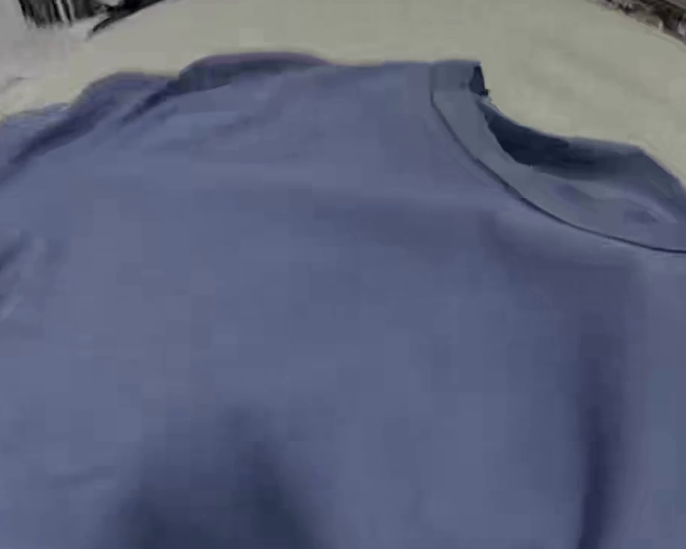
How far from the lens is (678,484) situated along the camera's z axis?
0.383 ft

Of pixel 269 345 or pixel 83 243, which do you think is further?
pixel 83 243

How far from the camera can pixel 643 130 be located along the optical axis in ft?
0.626

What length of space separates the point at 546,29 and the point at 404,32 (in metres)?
0.138

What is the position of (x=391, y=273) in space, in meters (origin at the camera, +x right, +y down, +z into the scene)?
(0.018, -0.001, 0.168)

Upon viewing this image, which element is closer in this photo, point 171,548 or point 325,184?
point 171,548

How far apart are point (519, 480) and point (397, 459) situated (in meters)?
0.043

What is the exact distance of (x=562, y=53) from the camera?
0.266 meters

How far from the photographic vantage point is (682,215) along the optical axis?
0.170 m

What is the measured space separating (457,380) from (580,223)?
94 millimetres

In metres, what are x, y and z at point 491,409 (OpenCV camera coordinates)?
(0.052, 0.046, 0.140)

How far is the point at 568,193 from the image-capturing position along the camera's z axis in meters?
0.179

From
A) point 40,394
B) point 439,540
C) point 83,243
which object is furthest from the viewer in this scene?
point 83,243

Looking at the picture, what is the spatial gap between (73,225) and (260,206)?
8.5 centimetres

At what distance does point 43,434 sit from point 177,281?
0.085 metres

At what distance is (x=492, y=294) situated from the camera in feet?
0.530

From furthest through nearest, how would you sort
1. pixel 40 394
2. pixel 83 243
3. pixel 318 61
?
pixel 318 61
pixel 83 243
pixel 40 394

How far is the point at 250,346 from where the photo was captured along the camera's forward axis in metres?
0.155

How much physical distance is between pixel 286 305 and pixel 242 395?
38 mm

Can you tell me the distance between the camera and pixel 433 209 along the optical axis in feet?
0.592

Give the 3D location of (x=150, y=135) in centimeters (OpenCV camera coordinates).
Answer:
(-10.3, -8.0, 21.9)

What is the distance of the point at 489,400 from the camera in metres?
0.141

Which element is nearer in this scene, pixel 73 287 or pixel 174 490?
pixel 174 490
